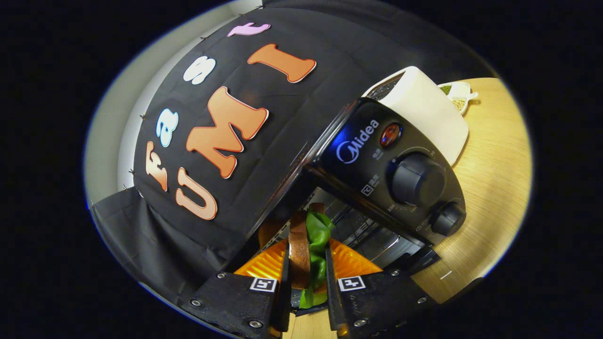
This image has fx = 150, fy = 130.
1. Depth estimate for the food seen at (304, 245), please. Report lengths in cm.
10.6
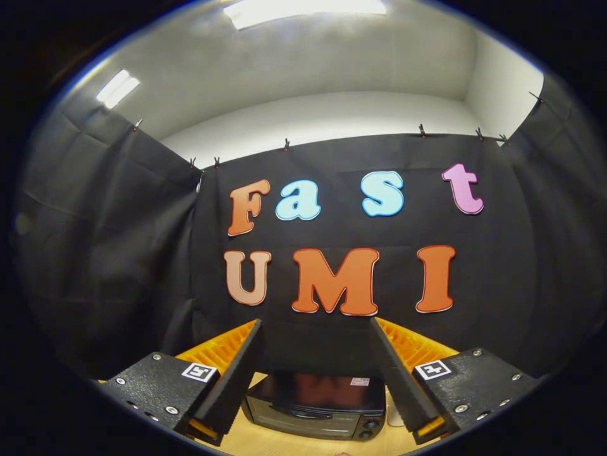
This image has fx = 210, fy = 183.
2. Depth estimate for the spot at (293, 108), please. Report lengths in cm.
213.0
